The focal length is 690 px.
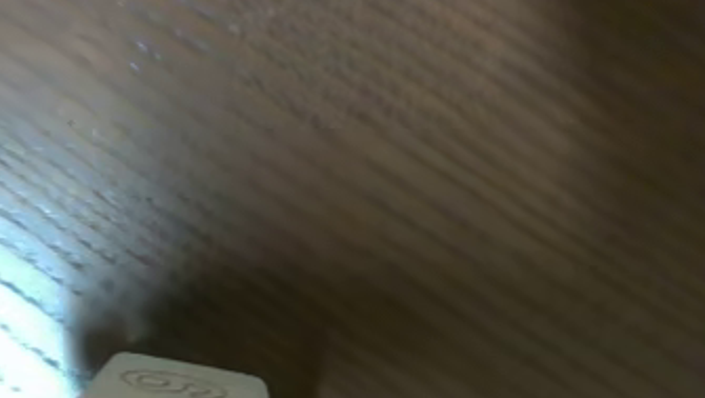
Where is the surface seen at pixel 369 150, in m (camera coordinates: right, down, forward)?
(0.002, -0.009, 0.128)

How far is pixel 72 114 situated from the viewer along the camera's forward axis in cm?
12.0

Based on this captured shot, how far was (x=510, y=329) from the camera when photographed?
13.2cm

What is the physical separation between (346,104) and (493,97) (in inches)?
1.04

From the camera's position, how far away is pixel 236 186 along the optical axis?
0.124 metres

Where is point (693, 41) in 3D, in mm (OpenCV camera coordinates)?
(59, -28, 136)

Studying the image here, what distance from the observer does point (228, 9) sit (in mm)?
124

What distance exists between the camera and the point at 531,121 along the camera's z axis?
132 millimetres

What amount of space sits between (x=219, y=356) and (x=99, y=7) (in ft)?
0.224

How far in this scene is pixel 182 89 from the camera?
12.3cm

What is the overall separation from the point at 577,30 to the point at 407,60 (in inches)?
1.21

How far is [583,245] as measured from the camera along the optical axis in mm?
134

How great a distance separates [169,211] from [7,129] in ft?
0.112

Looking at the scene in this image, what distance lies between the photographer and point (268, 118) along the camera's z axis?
0.125 m

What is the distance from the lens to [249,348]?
12.6cm

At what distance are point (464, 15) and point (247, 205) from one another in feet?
0.169

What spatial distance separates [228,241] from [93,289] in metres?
0.027

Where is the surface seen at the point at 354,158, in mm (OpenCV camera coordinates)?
(0, -7, 128)
